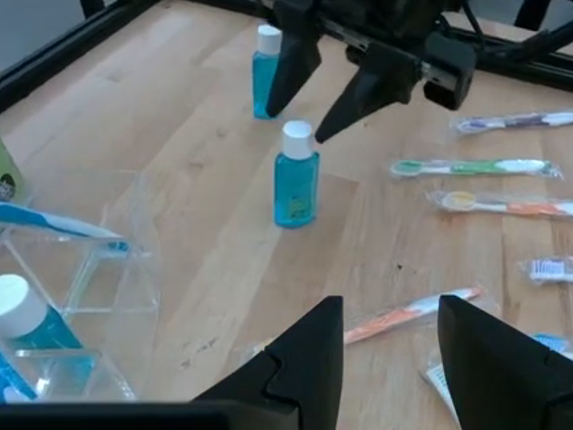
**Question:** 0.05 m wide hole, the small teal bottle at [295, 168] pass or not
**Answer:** Yes

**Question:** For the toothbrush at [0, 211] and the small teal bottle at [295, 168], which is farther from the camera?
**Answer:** The small teal bottle

